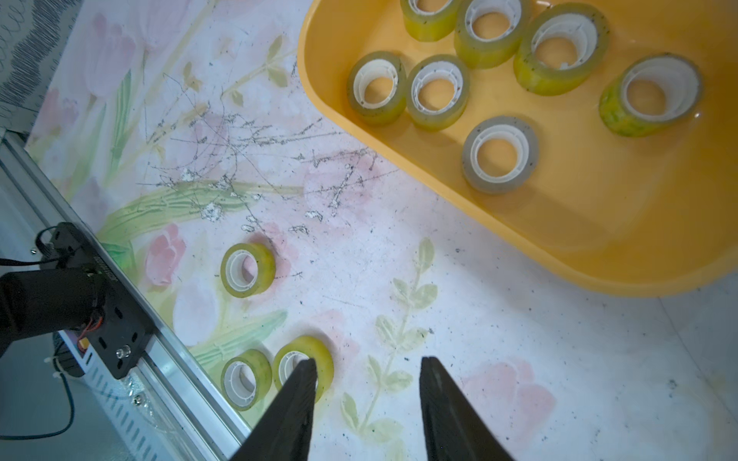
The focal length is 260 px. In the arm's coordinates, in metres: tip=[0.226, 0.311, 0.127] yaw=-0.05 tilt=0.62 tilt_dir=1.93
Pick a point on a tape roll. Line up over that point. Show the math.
Tape roll: pixel (572, 21)
Where the gripper would land: (406, 310)
Error right in the picture ≈ 0.112 m
Error up in the picture ≈ 0.182 m
Picture right, in the arm's axes = (cos(yaw), sin(yaw)) = (cos(-0.05), sin(-0.05)) = (0.999, -0.050)
Picture up, in the arm's axes = (-sin(yaw), cos(yaw)) = (0.050, 0.999)
Move = error right × picture right + error up × picture up = 0.112 × (0.999, -0.050) + 0.182 × (0.050, 0.999) = (0.121, 0.176) m
Goal = tip + move = (0.226, 0.311) + (0.121, 0.176) = (0.347, 0.487) m
Length of the move = √(0.121² + 0.176²) = 0.214 m
Lined up already (within 0.02 m)? 0.214 ≥ 0.02, so no
